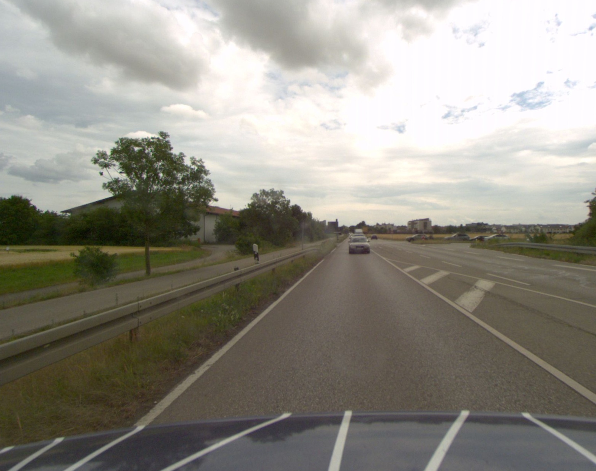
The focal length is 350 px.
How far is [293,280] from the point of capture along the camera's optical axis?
12.2 meters

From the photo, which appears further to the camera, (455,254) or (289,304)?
(455,254)

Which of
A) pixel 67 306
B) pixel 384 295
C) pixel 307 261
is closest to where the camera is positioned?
pixel 384 295

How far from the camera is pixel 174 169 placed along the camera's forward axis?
16.9m

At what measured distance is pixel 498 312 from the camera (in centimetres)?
649

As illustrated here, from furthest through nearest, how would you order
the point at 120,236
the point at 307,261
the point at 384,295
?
1. the point at 120,236
2. the point at 307,261
3. the point at 384,295

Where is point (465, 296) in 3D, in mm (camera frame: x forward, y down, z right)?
(8255, 1567, 4326)

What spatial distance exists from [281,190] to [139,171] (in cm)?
3739

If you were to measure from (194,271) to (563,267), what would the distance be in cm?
1795

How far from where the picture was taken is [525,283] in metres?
9.91

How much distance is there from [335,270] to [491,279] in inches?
286

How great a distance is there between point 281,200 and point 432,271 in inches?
1590

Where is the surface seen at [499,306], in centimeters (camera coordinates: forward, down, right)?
(702, 157, 446)

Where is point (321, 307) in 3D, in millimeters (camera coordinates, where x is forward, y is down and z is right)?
(7957, 1671, 611)

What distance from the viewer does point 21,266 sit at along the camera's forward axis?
25544 mm

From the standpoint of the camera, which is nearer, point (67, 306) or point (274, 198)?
point (67, 306)

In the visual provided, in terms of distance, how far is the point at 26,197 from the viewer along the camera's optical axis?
59760 mm

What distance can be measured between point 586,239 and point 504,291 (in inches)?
744

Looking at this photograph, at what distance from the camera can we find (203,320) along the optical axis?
6.42m

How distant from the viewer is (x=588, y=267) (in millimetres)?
12878

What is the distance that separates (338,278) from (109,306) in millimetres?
7274

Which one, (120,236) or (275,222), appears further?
(120,236)

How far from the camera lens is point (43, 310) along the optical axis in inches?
386
